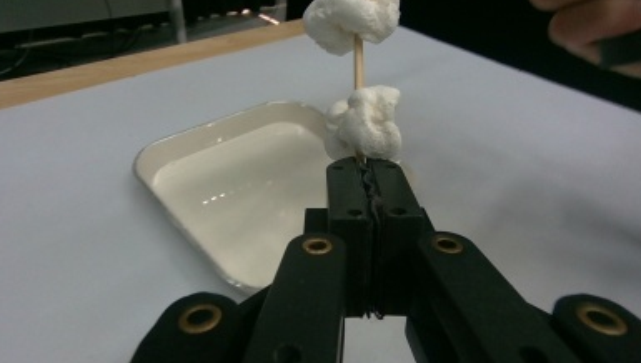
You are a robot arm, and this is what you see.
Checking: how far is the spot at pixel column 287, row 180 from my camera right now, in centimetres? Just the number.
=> 26.0
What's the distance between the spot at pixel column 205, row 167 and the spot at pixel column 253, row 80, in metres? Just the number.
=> 0.148
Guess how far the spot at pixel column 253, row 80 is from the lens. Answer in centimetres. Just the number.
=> 37.4
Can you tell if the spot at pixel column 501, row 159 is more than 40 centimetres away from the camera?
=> nope
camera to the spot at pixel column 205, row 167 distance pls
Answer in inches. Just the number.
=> 10.3
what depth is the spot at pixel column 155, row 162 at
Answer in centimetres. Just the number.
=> 24.8
